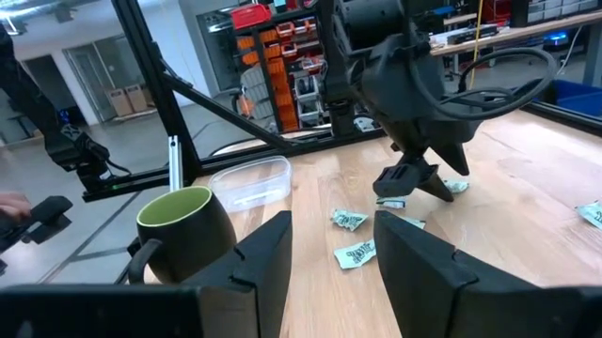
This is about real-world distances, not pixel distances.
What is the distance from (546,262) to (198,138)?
3788 mm

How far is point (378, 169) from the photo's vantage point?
1.752ft

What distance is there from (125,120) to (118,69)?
2.876ft

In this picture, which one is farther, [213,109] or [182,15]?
[182,15]

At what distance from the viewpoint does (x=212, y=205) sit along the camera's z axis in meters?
0.342

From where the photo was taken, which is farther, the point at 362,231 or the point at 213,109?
the point at 213,109

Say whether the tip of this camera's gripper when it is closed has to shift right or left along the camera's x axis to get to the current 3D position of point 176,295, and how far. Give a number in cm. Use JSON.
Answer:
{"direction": "left", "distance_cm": 2.5}

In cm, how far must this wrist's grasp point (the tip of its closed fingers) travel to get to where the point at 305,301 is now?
23.6

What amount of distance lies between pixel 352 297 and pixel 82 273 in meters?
2.400

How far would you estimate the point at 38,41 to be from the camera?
14.799 ft

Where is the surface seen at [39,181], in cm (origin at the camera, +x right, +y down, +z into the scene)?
(-328.2, 14.6, 375.6)

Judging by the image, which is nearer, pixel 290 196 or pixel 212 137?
pixel 290 196

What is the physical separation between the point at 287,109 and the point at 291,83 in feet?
0.889

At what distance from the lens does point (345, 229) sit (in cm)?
40.7

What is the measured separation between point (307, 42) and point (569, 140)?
2.066m

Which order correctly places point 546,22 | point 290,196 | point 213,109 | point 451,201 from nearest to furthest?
point 451,201 < point 290,196 < point 213,109 < point 546,22

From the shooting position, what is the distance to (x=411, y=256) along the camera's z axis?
0.076 m

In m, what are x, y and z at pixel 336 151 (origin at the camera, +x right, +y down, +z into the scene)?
(0.072, -0.039, 0.645)

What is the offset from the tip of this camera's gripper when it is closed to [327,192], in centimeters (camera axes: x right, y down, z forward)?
(3.1, 1.8, 39.5)

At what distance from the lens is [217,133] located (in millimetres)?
3711

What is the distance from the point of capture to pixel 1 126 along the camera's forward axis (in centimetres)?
480.8

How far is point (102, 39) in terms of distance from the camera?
4.667 m

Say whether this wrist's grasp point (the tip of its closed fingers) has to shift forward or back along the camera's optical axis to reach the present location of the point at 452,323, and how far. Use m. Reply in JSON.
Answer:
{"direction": "back", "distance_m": 0.050}

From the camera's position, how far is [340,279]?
33.0cm

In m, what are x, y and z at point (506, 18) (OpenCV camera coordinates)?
(1.589, -1.183, 2.348)

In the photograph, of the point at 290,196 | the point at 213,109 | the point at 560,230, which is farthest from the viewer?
the point at 213,109

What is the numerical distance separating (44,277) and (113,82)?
3.787 metres
